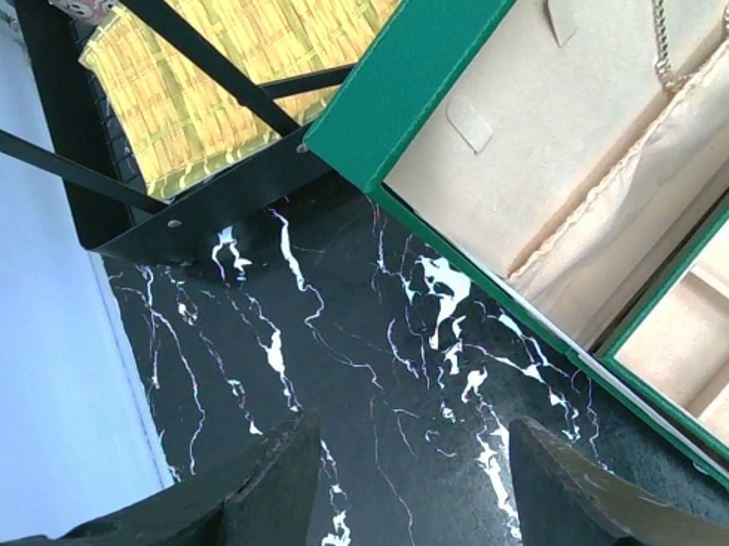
In gripper-forward terms, how far away is the black rack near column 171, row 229 from the tips, in inches? Round it.
=> 8 in
Give the lateral move that would center the gripper on the black rack. Use inches. Round it.
=> Left: 6 in
Is the box near column 508, row 120 found on the right side of the jaws from the camera's view?
=> Yes
Ignoring left-right and up-down, how far ahead of the fingers along the gripper's axis is the box near column 508, row 120, in inches? Round it.
=> 4 in
